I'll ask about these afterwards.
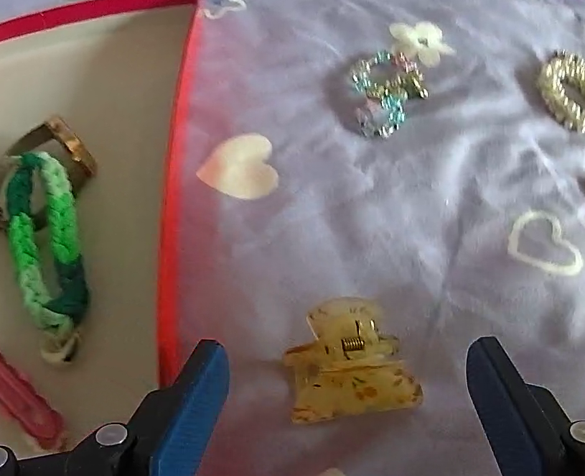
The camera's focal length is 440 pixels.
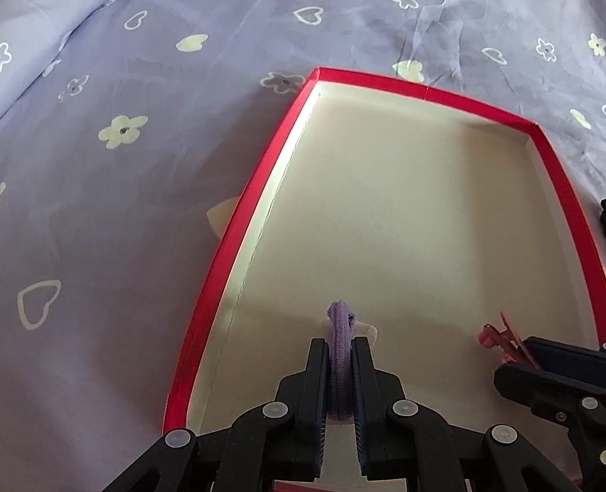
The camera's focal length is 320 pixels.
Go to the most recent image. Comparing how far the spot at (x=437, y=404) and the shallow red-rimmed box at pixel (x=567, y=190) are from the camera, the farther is the shallow red-rimmed box at pixel (x=567, y=190).
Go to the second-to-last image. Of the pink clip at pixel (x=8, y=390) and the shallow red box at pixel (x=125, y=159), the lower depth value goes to the pink clip.
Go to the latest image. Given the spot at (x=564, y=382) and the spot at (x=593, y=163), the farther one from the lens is the spot at (x=593, y=163).
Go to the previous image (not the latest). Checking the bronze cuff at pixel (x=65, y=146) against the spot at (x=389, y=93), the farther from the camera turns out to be the spot at (x=389, y=93).
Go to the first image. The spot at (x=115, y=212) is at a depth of 18.6 cm.
